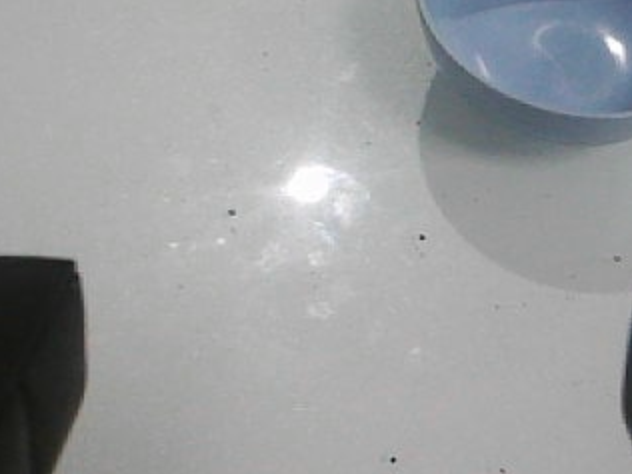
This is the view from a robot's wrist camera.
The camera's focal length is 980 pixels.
[request] If you measured from the camera, would the blue bowl near <581, 5> or point <325, 321> be closer?
[reply] Point <325, 321>
[request] Looking at this photo, what's the depth of point <405, 297> (m)?
[reply] 0.386 meters
[request] Kindly provide the distance between the blue bowl near <581, 5> and point <33, 273>. Report lengths in m.
[reply] 0.385 meters
[request] If I'm looking through this camera, how far away is point <311, 147> (m)?
[reply] 0.421 meters
[request] Does the gap between the lens and point <137, 167> exceed 0.3 meters? Return a boolean.
[reply] True
[request] distance camera point <33, 273>
Report lengths in m.
[reply] 0.108 meters
